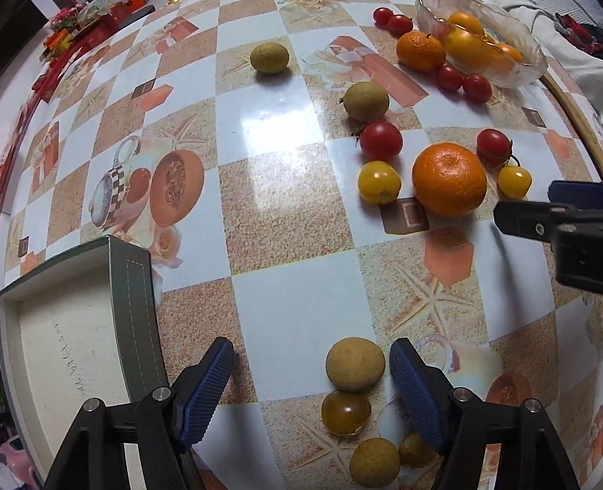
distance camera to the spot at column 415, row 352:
93 millimeters
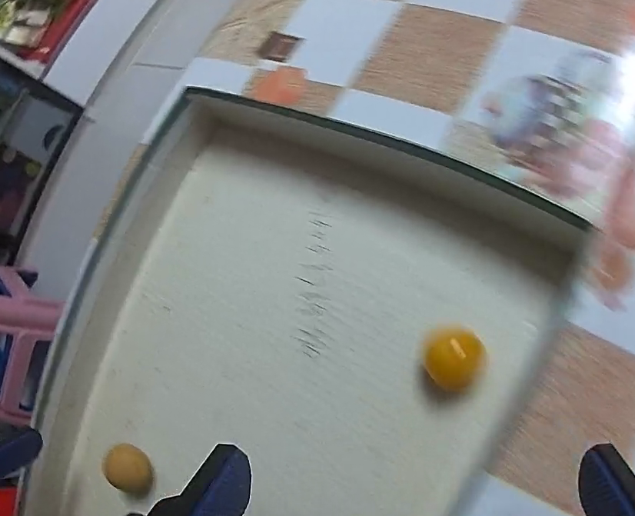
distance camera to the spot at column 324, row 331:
198 millimeters
